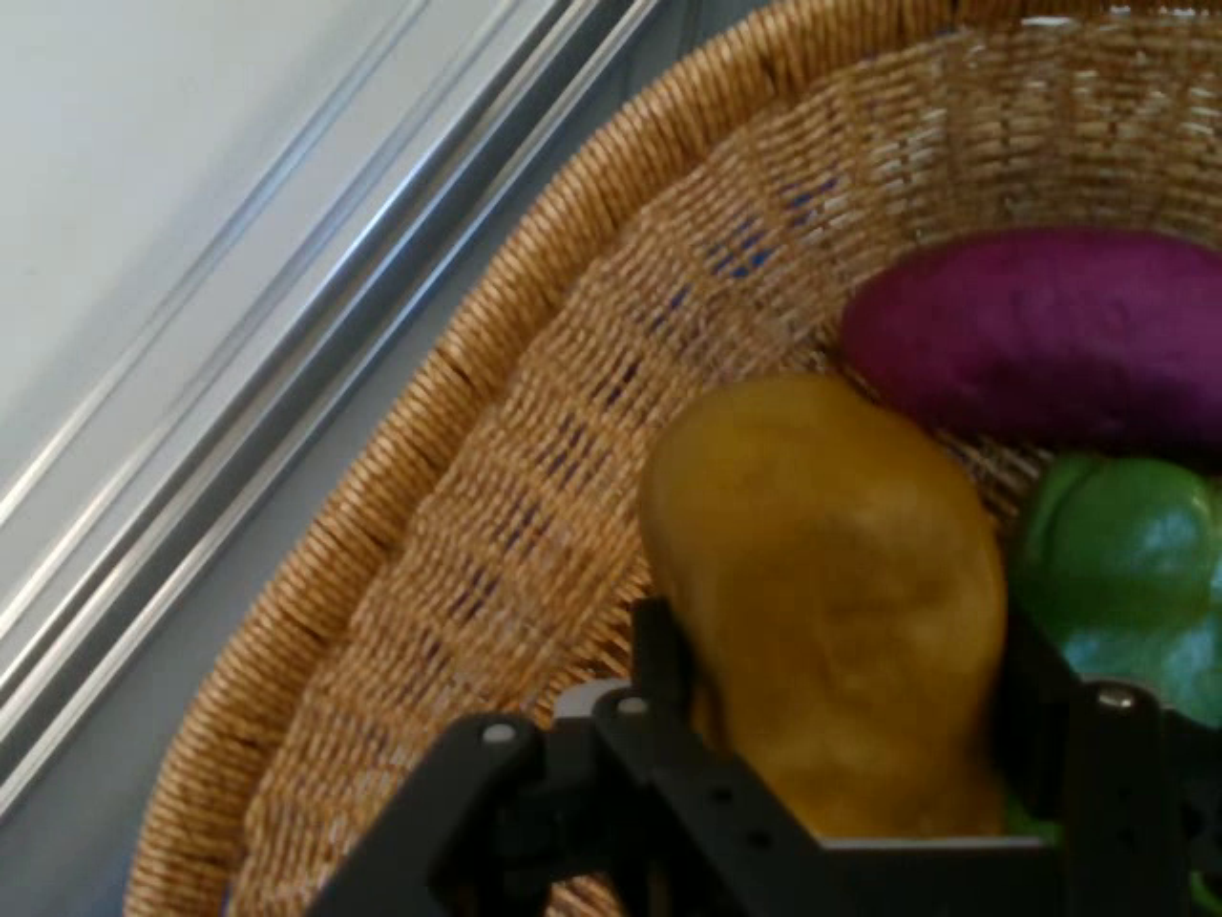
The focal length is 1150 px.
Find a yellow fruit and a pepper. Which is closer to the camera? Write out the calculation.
Yellow fruit: at (829, 593), depth ≈ 15.7 cm
Pepper: at (1127, 585), depth ≈ 21.7 cm
Depths: 15.7 < 21.7
Closer: yellow fruit
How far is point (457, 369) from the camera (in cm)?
26.8
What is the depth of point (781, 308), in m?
0.297
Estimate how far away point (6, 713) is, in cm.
33.8
